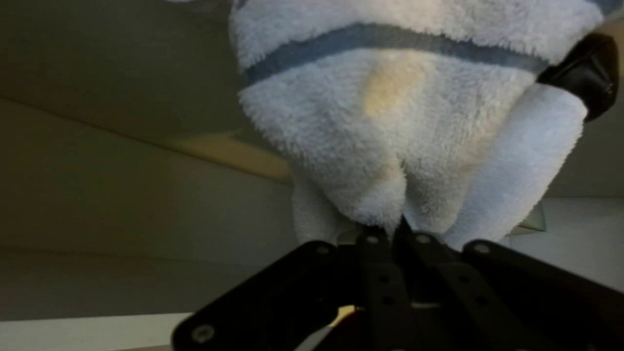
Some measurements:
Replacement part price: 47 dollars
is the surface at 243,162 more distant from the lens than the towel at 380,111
yes
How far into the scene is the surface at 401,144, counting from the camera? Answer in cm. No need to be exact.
about 13 centimetres
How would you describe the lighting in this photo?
Dim, with dark shadowy areas
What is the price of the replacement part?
The replacement part costs 47 dollars.
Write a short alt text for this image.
A striped, fluffy cloth hangs pinched in a black gripper.
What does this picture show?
A black gripper is holding a fluffy whitish cloth with a grey stripe in a dimly lit indoor space.
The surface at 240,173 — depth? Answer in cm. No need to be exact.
about 60 centimetres
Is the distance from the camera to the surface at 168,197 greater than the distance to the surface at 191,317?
yes
